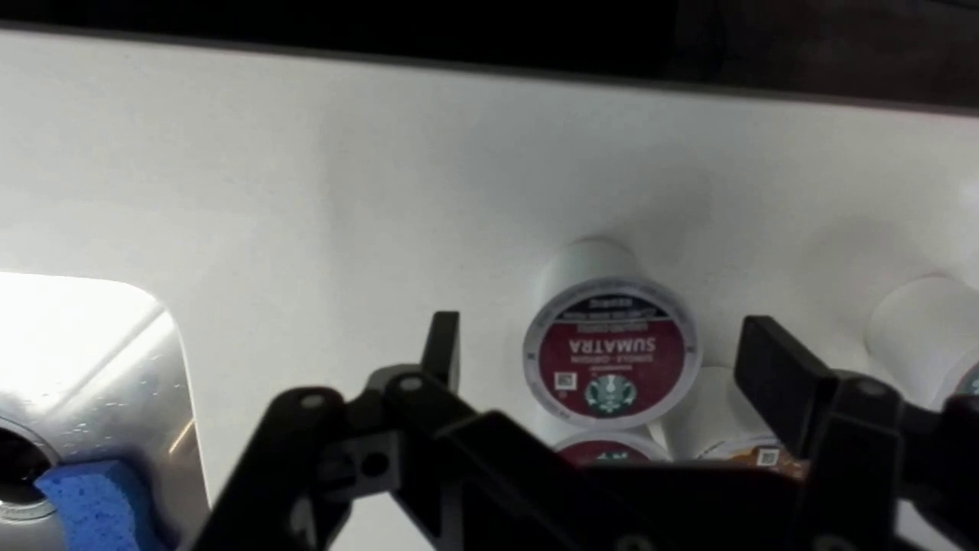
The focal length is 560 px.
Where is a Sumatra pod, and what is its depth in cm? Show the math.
Location: (612, 359)
Opposite edges: (544, 408), (658, 283)
Size in pixels = sqrt((658 - 544)^2 + (408 - 283)^2) = 169 px
Physical size ≈ 4.9 cm
Distance = focal length * physical size / size in pixels = 560 * 4.9 / 169 = 16.2 cm
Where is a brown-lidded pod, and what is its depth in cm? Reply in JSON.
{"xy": [716, 405], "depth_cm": 19.0}
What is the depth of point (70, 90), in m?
0.171
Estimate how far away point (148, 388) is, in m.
0.431
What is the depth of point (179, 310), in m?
0.204
